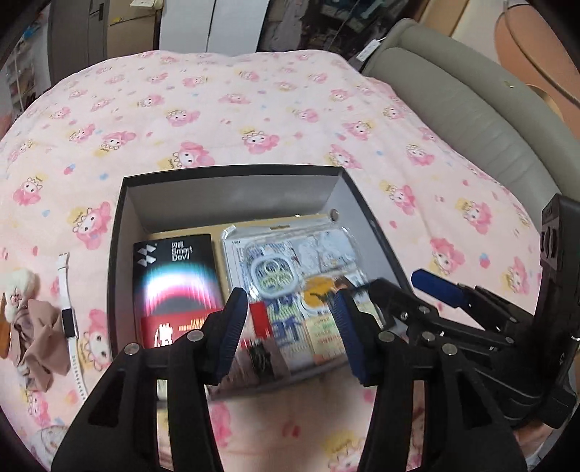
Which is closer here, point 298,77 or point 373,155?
point 373,155

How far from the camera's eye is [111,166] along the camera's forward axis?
0.983 ft

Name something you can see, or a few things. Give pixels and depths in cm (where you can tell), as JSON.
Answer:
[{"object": "black box", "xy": [232, 171], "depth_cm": 24.9}, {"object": "white smartwatch", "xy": [69, 320]}, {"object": "clear-packed phone case", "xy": [290, 258]}, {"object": "beige cloth toy", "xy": [33, 327]}, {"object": "Smart Devil carton", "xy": [174, 276], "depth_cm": 21.8}]

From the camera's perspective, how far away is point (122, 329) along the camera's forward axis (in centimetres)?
14.0

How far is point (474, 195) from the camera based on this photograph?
1.243 ft

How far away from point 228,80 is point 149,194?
564 millimetres

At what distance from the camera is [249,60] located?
694mm

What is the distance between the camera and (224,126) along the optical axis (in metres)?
0.430

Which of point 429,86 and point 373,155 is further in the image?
point 429,86

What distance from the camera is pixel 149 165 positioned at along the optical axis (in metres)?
0.324

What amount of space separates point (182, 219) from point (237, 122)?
0.954ft

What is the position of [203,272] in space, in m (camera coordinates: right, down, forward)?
(-0.094, 0.039, 0.231)

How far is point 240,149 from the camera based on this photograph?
405 mm

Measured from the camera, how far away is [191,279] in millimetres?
223

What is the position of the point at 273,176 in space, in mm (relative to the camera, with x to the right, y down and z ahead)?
(-19, -77, 277)

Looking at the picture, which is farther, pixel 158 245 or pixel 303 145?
pixel 303 145

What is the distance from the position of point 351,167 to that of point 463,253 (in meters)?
0.299

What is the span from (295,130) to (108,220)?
430 millimetres
